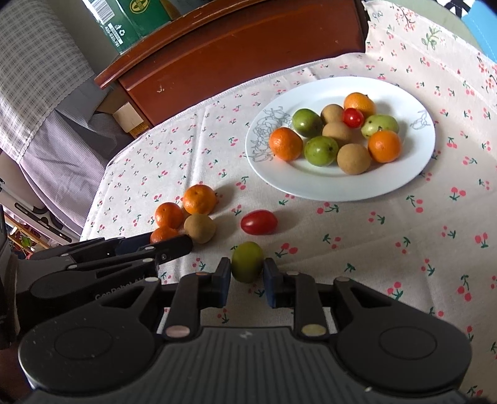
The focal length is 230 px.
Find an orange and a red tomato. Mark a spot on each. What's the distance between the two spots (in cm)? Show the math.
Orange: pixel (285, 143), depth ≈ 19.8 cm
Red tomato: pixel (257, 222), depth ≈ 18.2 cm
Offset across the image ≈ 7.3 cm
Depth offset = 19.8 - 18.2 = 1.6 cm
Straight-line distance = sqrt(offset across the image^2 + depth offset^2) = sqrt(7.3^2 + 1.6^2) = 7.5 cm
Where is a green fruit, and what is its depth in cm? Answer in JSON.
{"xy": [321, 149], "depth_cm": 17.8}
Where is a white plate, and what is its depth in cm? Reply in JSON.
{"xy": [299, 178], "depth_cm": 19.4}
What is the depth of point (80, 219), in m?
0.58
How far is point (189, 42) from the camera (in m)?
0.29
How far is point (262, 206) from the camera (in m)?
0.21
